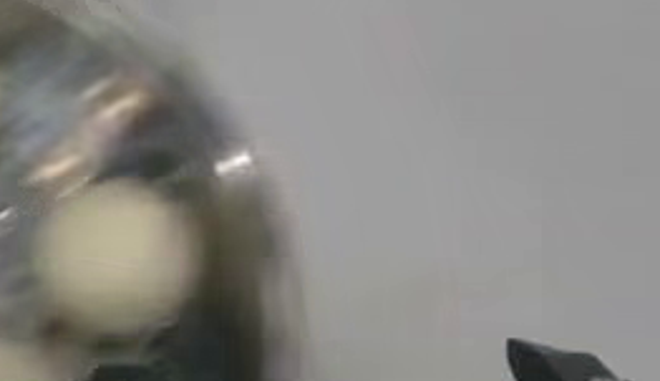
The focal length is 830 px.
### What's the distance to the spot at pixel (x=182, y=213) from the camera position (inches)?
Maybe 15.4 in.

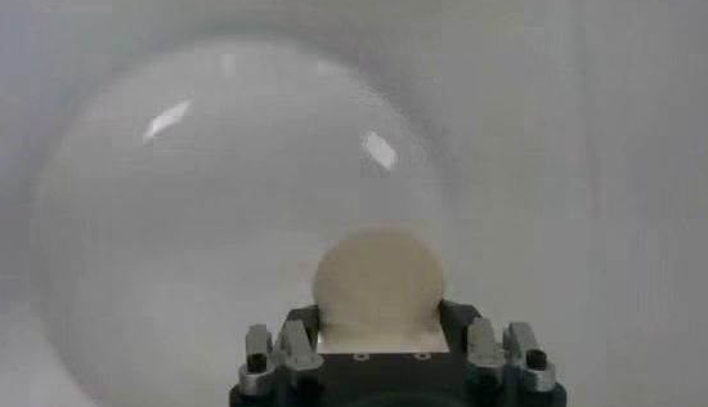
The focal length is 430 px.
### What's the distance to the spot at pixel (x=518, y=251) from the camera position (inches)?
Maybe 16.1 in.

